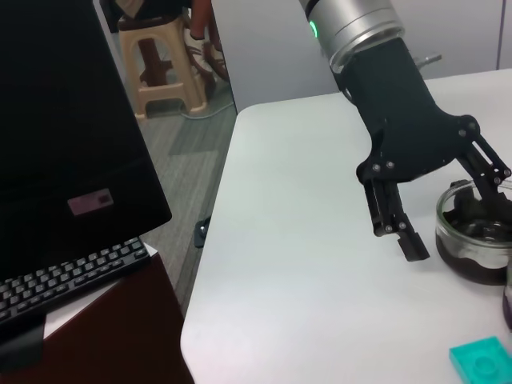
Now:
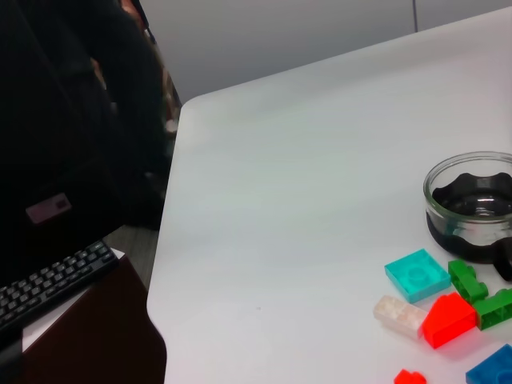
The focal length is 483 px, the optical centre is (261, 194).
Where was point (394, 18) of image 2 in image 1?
[475, 51]
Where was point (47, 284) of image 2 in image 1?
[77, 272]
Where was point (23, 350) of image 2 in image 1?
[44, 336]
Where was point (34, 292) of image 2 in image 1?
[62, 278]
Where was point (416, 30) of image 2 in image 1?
[497, 66]
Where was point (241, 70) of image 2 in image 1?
[303, 82]
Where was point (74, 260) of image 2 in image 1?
[107, 251]
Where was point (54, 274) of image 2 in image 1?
[85, 262]
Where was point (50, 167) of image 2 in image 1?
[98, 162]
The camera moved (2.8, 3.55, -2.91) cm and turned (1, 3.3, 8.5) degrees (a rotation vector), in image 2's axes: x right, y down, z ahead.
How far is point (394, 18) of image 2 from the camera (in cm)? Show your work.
Match in image 1: (475, 51)
Lens distortion: small
Without the rotation = (475, 51) rotated by (-1, -3.3, -8.5) degrees = (420, 36)
Disparity in x = 420 - 394 = 26 px
Pixels from centre = 420 - 261 = 159 px
Depth = (focal length · move right - pixels from centre · move ahead) / disparity = (483 · 2.8 - 159 · (-2.91)) / 26 = (1352.4 - (-462.69)) / 26 = 1815.09 / 26 = 69.8 cm
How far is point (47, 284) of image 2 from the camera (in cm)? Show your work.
Match in image 1: (77, 272)
Lens distortion: small
Without the rotation = (77, 272) rotated by (-1, -3.3, -8.5) degrees = (58, 312)
Disparity in y = 312 - 284 = 28 px
Pixels from centre = 312 - 194 = 118 px
Depth = (focal length · move down - pixels from centre · move ahead) / disparity = (483 · 3.55 - 118 · (-2.91)) / 28 = (1714.65 - (-343.38)) / 28 = 2058.03 / 28 = 73.5 cm
